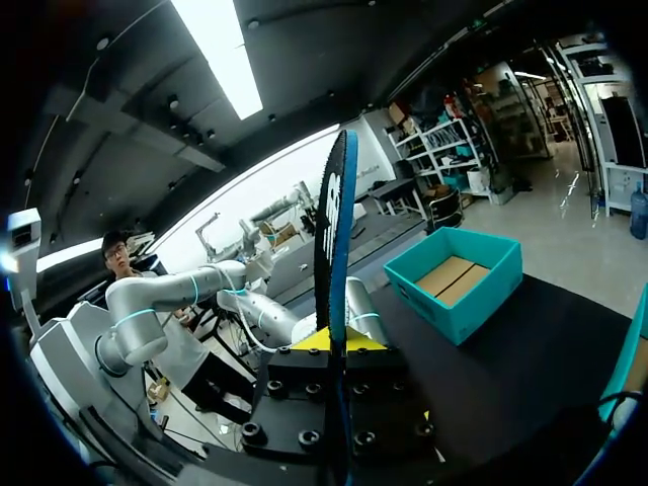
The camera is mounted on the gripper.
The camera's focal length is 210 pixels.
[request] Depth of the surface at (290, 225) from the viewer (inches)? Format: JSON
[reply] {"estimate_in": 176.1}
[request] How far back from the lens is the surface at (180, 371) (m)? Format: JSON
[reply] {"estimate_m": 0.829}
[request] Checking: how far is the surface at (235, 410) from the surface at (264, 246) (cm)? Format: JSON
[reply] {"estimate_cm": 375.0}
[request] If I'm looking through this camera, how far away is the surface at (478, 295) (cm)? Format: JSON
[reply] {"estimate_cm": 40.9}
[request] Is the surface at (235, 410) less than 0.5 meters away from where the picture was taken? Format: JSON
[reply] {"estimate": false}
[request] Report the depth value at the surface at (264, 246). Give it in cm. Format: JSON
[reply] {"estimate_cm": 447.4}
